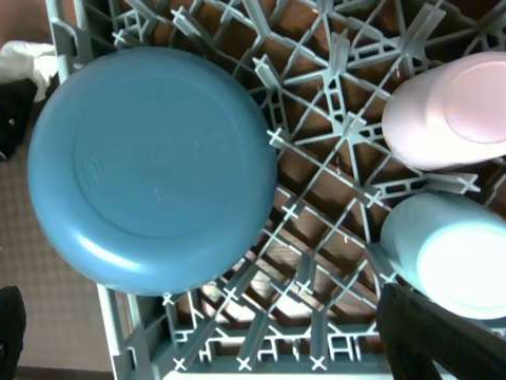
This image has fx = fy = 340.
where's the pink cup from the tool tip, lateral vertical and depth 0.143 metres right; 0.030 metres up; 0.116 metres forward
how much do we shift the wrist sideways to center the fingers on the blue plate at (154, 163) 0.035 metres left
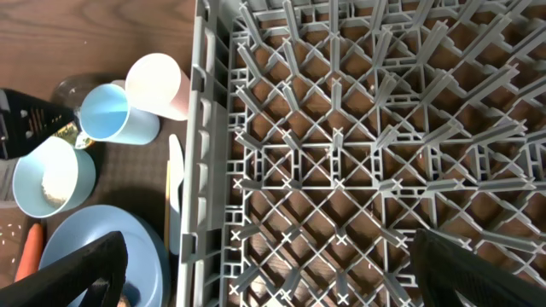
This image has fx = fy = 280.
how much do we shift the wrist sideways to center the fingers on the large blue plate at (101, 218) 0.243 metres left
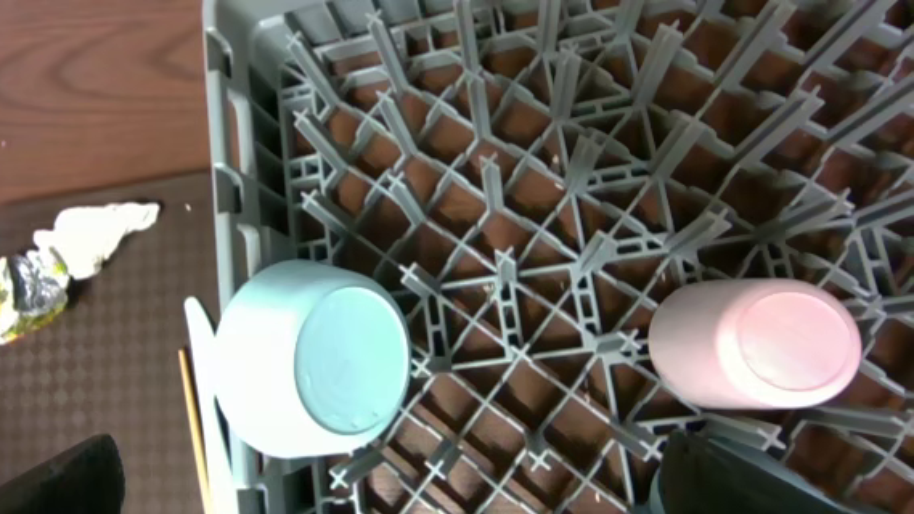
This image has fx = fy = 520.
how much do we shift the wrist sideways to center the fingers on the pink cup 0.161 metres right
